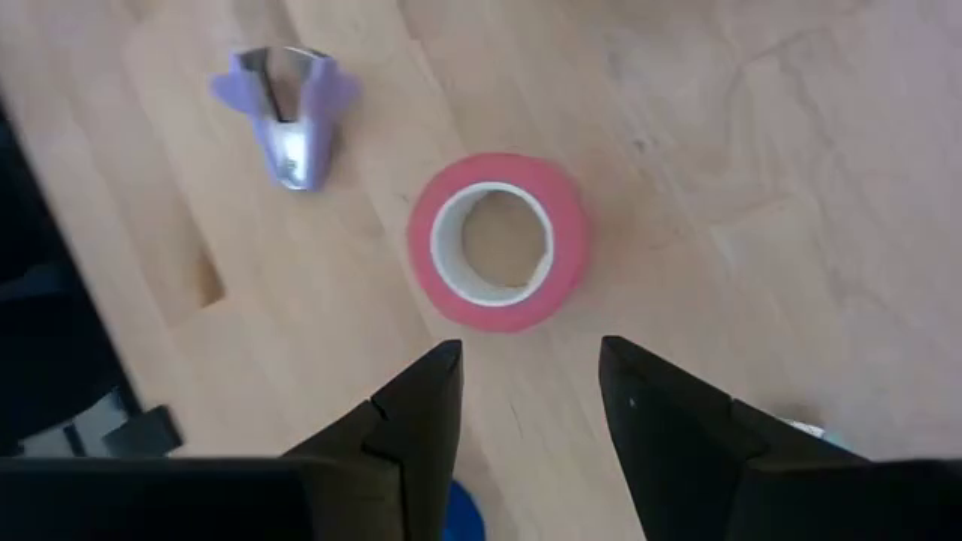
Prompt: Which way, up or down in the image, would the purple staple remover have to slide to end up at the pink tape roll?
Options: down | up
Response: down

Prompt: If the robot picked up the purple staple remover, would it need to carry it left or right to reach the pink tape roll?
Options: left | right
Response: right

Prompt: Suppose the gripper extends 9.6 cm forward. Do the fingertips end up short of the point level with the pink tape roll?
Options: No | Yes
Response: No

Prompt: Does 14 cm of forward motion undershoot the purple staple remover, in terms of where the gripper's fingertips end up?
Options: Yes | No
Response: No

